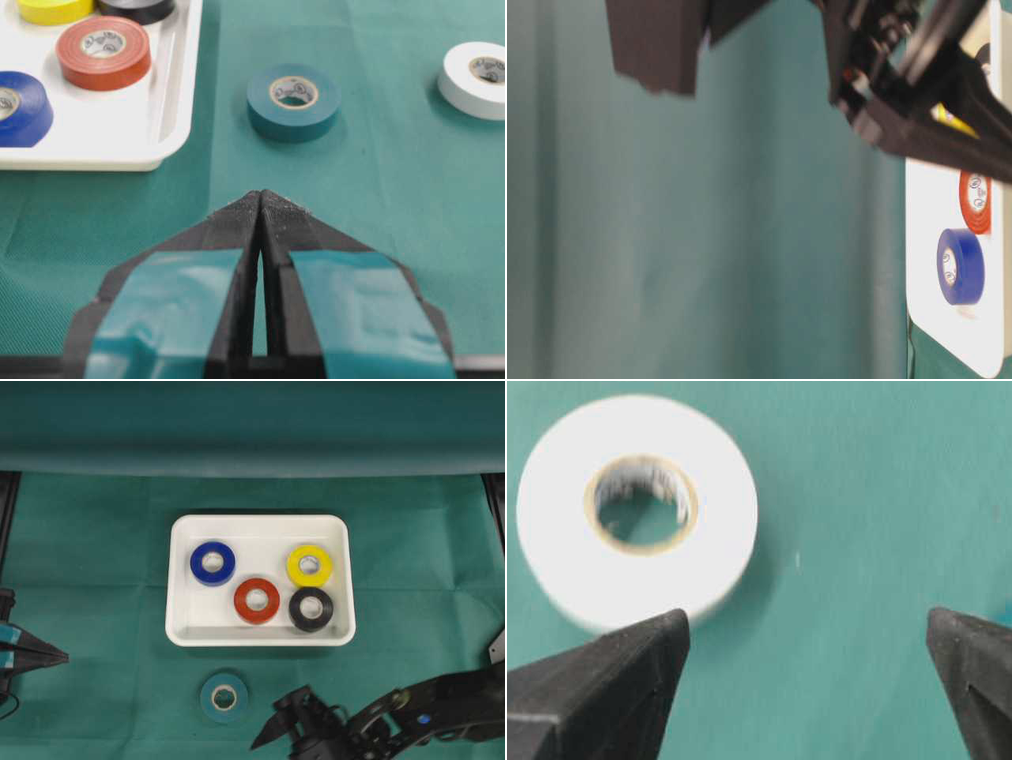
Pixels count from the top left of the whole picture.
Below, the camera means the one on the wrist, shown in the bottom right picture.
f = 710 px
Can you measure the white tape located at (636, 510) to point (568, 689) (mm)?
156 mm
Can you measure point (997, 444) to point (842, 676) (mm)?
115 mm
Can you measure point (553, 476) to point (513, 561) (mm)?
33 mm
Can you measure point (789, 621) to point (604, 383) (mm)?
111 mm
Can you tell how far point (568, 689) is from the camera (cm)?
10.0 cm
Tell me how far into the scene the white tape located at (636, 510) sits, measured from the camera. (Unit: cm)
25.0 cm
